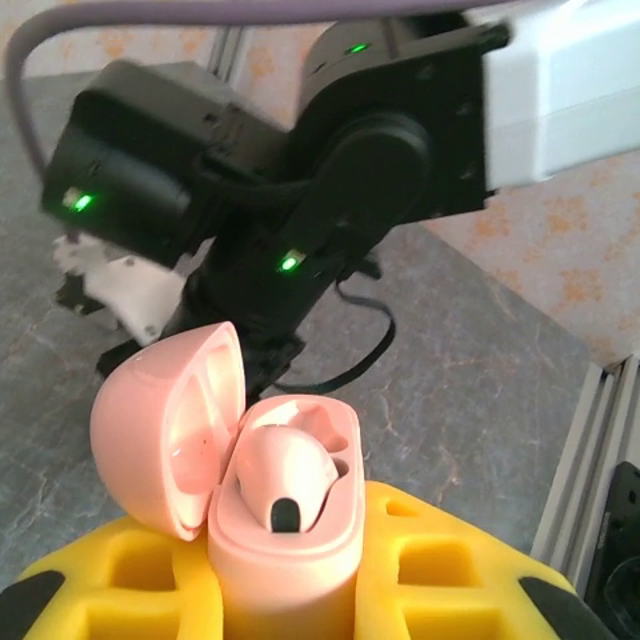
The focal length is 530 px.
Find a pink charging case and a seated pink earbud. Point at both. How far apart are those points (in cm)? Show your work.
Pink charging case: at (144, 436), depth ≈ 6.0 cm
Seated pink earbud: at (286, 470), depth ≈ 6.4 cm
Difference in the image plane ≈ 1.7 cm
Depth difference = 6.4 − 6.0 = 0.4 cm
Distance = √(difference in the image plane² + depth difference²) = √(1.7² + 0.4²) = 1.7 cm
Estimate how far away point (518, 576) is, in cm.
6.0
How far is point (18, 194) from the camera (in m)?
0.47
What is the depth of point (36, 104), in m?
0.57
